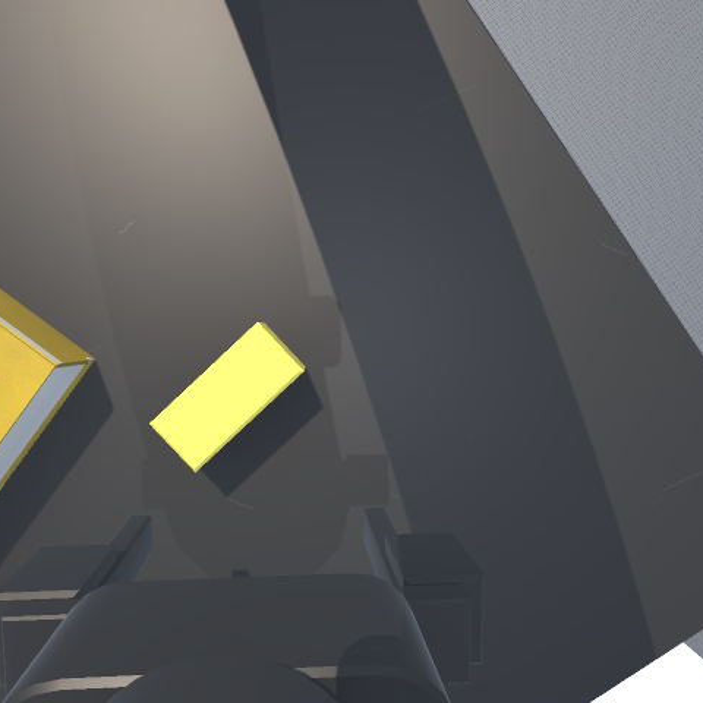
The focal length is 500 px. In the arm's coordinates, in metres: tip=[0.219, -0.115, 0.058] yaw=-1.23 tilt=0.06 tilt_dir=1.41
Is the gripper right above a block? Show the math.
Block: pixel (227, 396)
Going straight down, the gripper lands at: (276, 468)
Error right in the picture ≈ -0.015 m
Error up in the picture ≈ 0.035 m
Picture right, in the arm's axes = (cos(yaw), sin(yaw)) = (cos(-1.23), sin(-1.23)) = (0.334, -0.942)
Picture up, in the arm's axes = (-sin(yaw), cos(yaw)) = (0.942, 0.334)
Move = error right · picture right + error up · picture up = -0.015 · (0.334, -0.942) + 0.035 · (0.942, 0.334) = (0.028, 0.026) m
New position = tip + move = (0.219, -0.115) + (0.028, 0.026) = (0.247, -0.089) m
Length of the move = √(0.028² + 0.026²) = 0.038 m
Lined up (within 0.02 m)? 0.038 ≥ 0.02, so no
